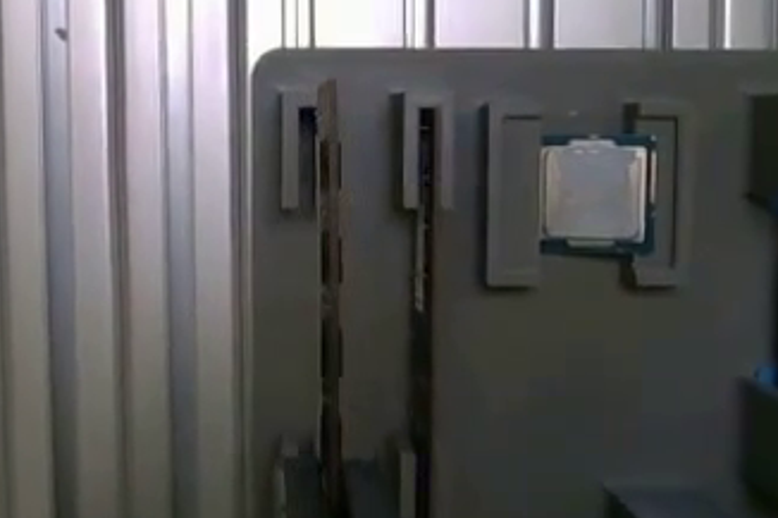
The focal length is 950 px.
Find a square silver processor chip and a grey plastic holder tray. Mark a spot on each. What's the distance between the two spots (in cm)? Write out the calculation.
Square silver processor chip: pixel (597, 180), depth ≈ 29.3 cm
Grey plastic holder tray: pixel (590, 375), depth ≈ 30.6 cm
Gap across the image ≈ 6.3 cm
Depth gap = 30.6 - 29.3 = 1.3 cm
Distance = √(gap across the image² + depth gap²) = √(6.3² + 1.3²) = 6.4 cm
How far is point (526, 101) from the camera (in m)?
0.30
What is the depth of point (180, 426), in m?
0.31
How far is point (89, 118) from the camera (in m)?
0.31
